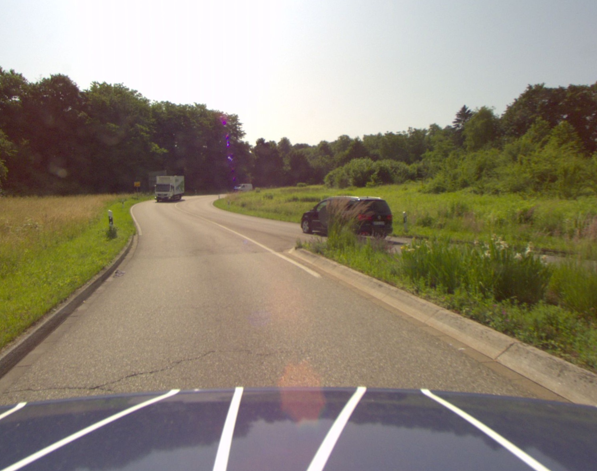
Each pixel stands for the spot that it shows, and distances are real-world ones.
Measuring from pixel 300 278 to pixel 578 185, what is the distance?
80.6 feet

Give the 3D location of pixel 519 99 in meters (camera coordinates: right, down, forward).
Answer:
(44.71, -28.57, 82.05)

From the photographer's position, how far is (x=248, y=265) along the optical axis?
889 cm

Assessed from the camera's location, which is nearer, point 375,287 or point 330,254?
point 375,287

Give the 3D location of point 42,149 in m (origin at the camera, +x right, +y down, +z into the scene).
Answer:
(-43.40, -14.34, 54.11)

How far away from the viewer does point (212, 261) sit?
938 cm

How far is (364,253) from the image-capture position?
792 centimetres

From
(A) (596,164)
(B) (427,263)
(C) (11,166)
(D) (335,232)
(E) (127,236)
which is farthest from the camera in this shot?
(C) (11,166)

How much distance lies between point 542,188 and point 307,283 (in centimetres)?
2411

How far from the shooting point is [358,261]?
7860 mm

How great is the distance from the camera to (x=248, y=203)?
3573 centimetres

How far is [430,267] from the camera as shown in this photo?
585 centimetres

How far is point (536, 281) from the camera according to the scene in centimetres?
524

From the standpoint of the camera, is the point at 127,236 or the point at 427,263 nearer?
the point at 427,263

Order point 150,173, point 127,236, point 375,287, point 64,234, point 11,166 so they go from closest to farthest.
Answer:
point 375,287, point 64,234, point 127,236, point 11,166, point 150,173

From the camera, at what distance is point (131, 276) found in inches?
304

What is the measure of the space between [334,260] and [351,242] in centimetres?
84

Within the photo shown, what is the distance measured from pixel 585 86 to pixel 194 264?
9653cm

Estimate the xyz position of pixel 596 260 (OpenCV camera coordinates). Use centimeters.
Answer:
(327, 26, 474)

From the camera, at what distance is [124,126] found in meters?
64.2

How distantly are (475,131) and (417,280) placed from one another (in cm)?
9051

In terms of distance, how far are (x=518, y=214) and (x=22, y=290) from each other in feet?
53.3

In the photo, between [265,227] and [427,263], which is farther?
[265,227]
